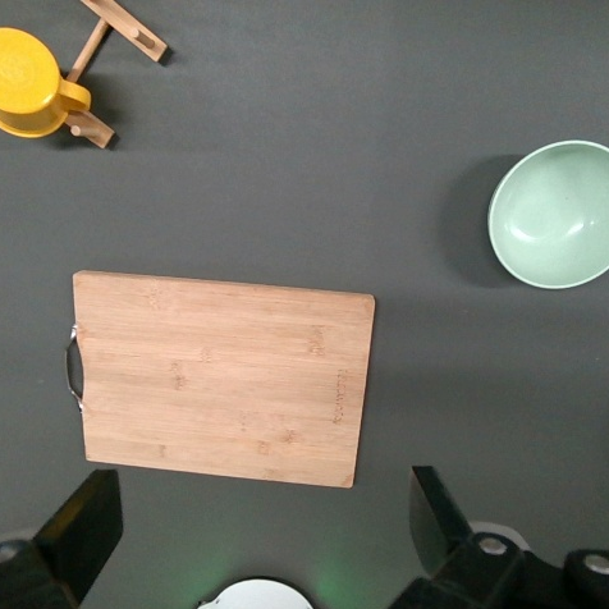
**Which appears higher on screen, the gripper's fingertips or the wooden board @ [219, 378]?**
the wooden board @ [219, 378]

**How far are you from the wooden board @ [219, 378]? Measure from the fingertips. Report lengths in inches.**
16.0

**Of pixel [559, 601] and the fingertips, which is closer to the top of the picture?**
the fingertips

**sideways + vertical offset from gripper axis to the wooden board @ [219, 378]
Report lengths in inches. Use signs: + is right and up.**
[-3.1, -1.9]

